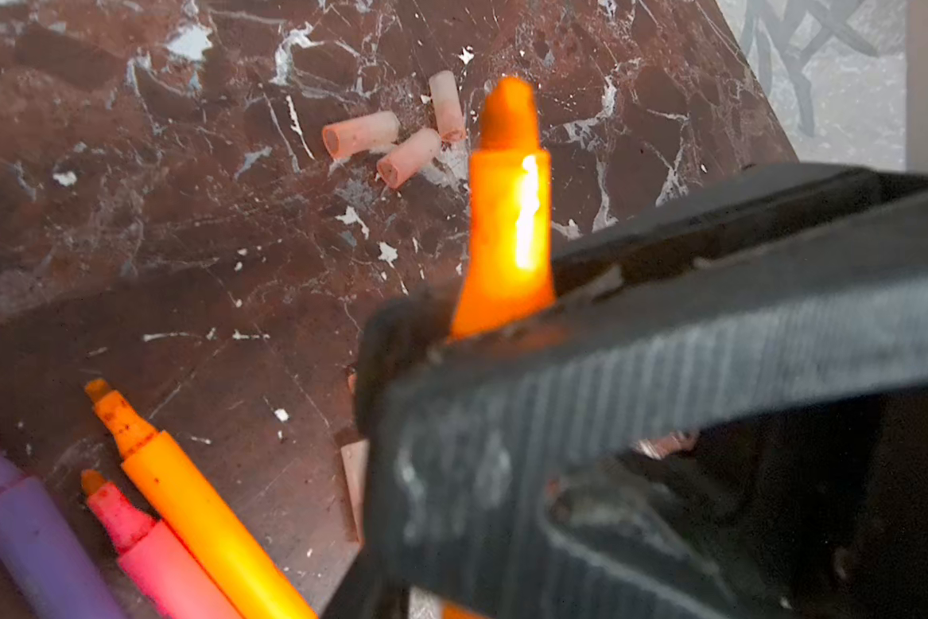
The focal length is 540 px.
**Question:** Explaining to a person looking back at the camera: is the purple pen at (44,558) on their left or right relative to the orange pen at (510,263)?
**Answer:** right

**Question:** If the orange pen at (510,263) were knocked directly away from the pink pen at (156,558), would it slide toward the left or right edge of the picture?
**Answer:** right

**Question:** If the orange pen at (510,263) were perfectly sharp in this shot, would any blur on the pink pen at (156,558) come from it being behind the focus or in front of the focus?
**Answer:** behind the focus

